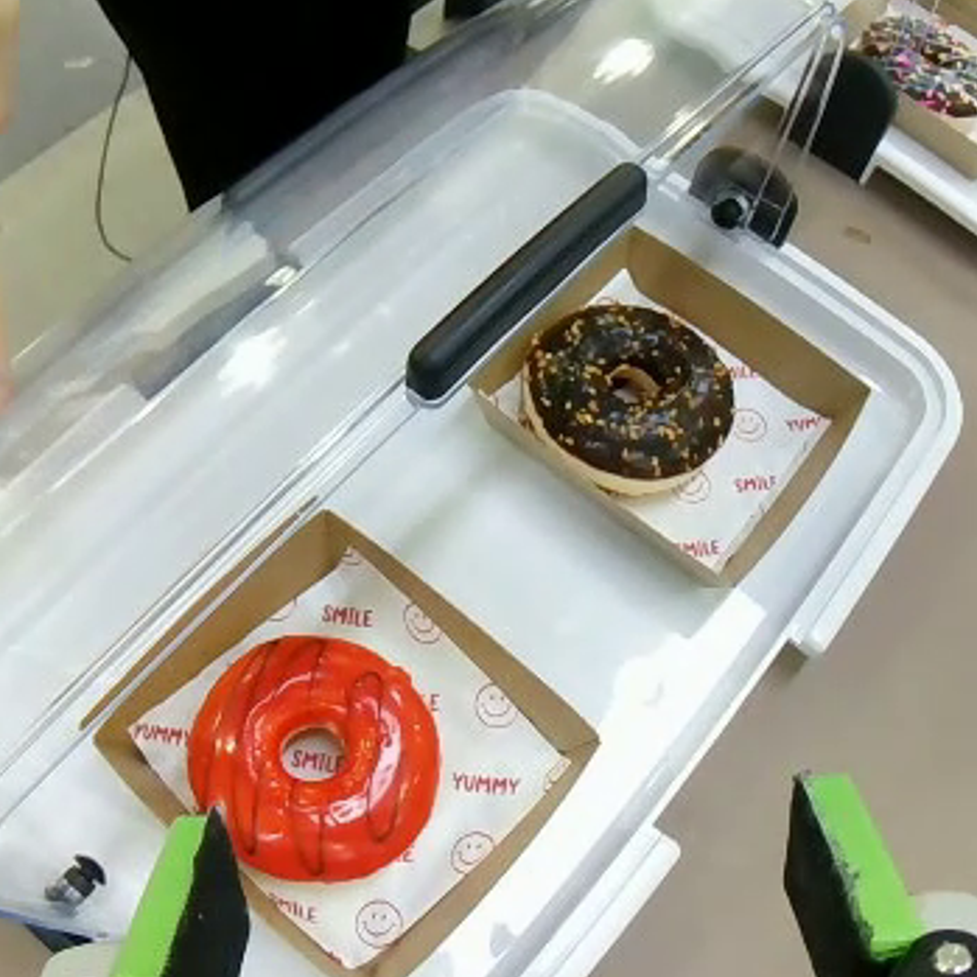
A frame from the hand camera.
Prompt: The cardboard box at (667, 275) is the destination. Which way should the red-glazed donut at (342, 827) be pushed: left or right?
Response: Right.

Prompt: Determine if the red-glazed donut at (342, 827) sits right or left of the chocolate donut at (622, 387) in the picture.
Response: Left.

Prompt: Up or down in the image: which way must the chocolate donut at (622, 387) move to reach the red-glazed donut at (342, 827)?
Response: Down.

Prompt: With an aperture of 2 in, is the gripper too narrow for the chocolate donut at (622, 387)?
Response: Yes.

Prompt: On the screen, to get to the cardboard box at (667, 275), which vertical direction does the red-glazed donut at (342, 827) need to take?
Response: Up.

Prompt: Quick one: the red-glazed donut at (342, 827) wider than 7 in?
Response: No.

